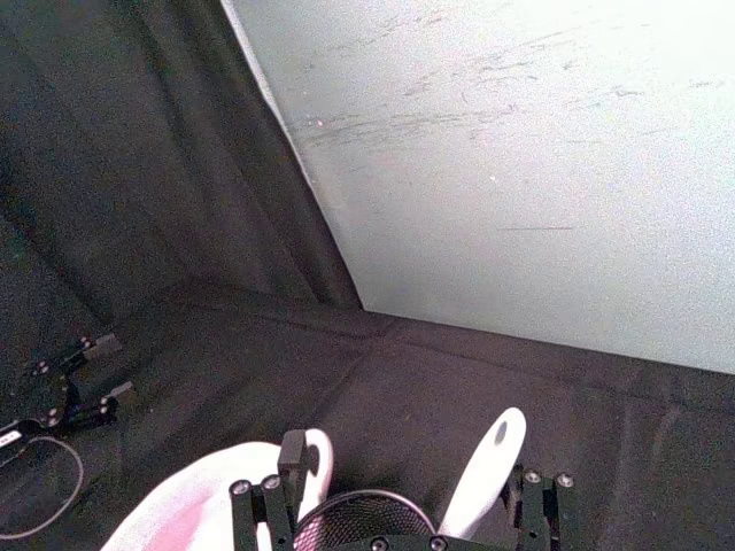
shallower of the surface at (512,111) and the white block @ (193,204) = Not visible
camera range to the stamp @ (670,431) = Not in frame
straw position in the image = Not visible
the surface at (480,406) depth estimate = 385 mm
